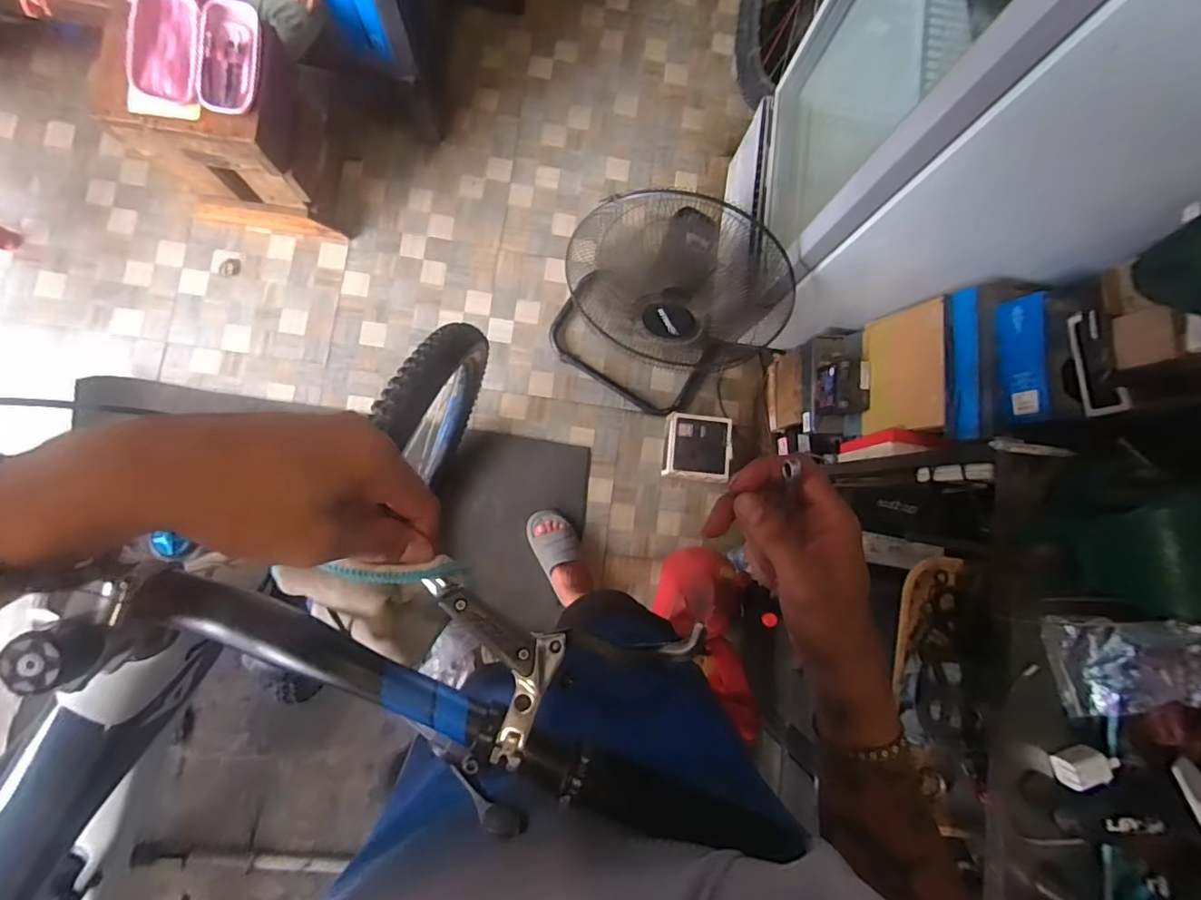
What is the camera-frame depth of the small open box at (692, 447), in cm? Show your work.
Opposite edges: (665, 447), (733, 447)
Physical size across the line of sight ≈ 18.7 cm
Size in the image = 733 − 665 = 68 px
Focal length ≈ 540 px
Distance = focal length × physical size ÷ size in the image = 540 × 18.7 ÷ 68 = 148.5 cm
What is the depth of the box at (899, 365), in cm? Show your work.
Opposite edges: (911, 307), (911, 429)
Physical size across the line of sight ≈ 25.0 cm
Size in the image = 429 − 307 = 122 px
Distance = focal length × physical size ÷ size in the image = 540 × 25.0 ÷ 122 = 110.7 cm
